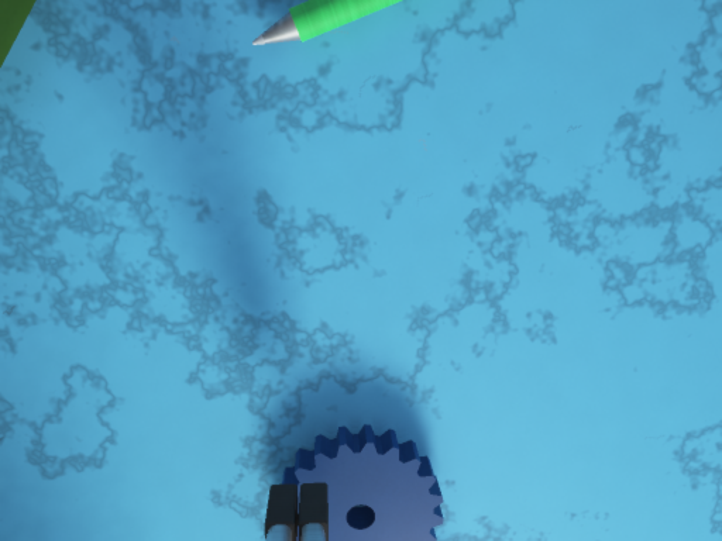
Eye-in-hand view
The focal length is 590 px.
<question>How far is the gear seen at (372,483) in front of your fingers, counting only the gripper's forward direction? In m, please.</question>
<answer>0.010 m forward.</answer>
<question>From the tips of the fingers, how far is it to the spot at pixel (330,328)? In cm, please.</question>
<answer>Estimated at 5.3 cm.</answer>
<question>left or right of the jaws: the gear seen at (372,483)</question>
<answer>I'd say right.</answer>
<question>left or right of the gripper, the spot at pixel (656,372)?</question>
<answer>Going by the photo, right.</answer>
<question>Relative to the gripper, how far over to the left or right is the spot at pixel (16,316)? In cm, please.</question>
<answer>Estimate: 8.6 cm left.</answer>
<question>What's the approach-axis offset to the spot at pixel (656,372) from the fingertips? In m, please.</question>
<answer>0.021 m from the fingertips.</answer>
